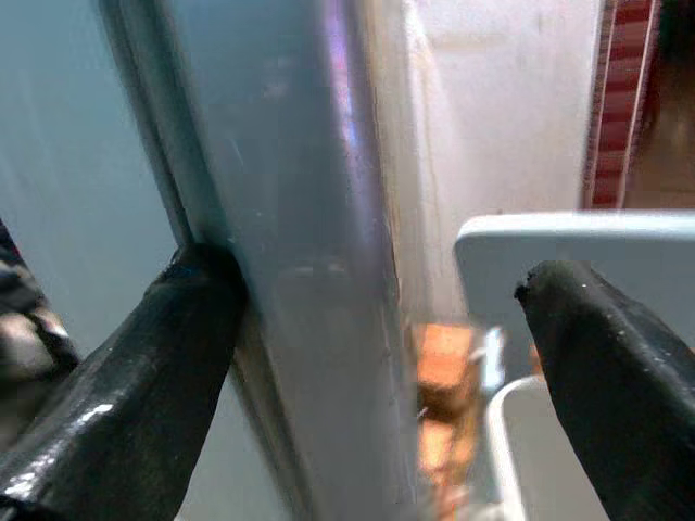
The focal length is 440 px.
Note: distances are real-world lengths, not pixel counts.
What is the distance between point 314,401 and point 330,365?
0.012m

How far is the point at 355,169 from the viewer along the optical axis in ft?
0.260

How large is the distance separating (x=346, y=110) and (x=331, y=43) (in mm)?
11

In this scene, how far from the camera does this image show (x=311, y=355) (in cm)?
9.7

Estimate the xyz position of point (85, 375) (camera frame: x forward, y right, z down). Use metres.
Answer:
(0.060, -0.036, 0.016)

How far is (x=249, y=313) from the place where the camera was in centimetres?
9.3

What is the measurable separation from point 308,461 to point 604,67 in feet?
2.638

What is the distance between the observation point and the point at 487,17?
743 mm

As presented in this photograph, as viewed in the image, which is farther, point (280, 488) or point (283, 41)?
point (280, 488)

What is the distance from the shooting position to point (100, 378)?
0.194ft

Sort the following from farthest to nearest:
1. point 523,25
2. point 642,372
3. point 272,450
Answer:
point 523,25 > point 272,450 > point 642,372

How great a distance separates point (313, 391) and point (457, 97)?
821 mm

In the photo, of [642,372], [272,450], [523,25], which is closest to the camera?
[642,372]

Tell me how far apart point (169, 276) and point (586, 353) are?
0.244 feet

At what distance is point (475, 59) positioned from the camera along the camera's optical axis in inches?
30.73

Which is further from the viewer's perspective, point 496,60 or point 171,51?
point 496,60

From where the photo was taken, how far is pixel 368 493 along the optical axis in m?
0.120

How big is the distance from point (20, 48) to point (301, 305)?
7.0cm

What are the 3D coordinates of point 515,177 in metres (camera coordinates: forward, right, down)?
(0.857, 0.328, -0.155)

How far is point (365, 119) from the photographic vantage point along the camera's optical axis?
0.077m

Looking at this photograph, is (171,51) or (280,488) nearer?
(171,51)

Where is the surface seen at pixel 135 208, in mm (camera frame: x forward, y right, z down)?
(92, -44, -10)

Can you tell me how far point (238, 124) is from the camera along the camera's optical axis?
0.243 ft
